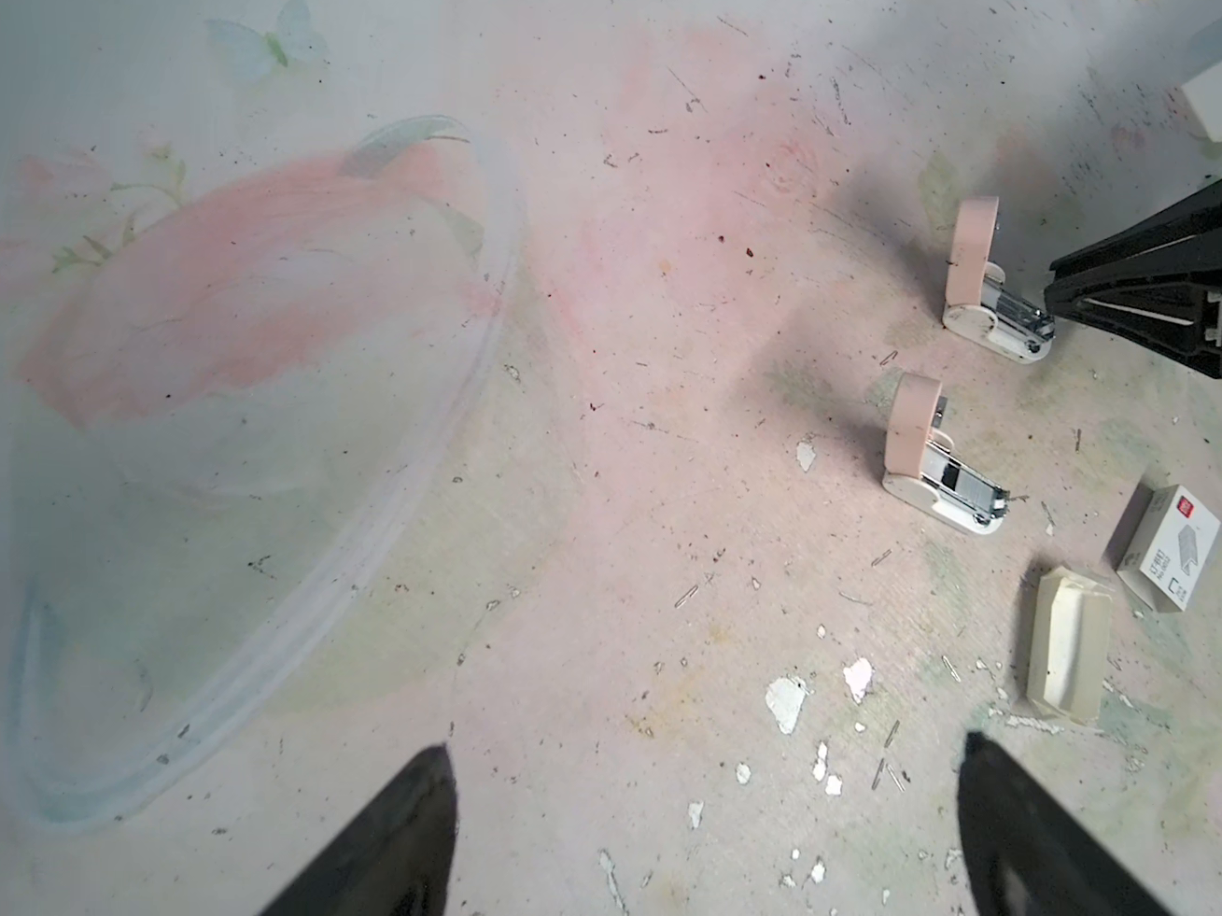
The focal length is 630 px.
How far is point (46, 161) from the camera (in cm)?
24.0
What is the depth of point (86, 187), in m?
0.24
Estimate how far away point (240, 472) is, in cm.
23.3
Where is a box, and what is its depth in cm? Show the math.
Location: (1178, 528)
Edge pixels: (1145, 602), (1195, 497)
Apparent size = sqrt((1195 - 1145)^2 + (602 - 497)^2) = 116 px
Physical size: about 6.0 cm
Depth = focal length * physical size / apparent size = 630 * 6.0 / 116 = 32.6 cm
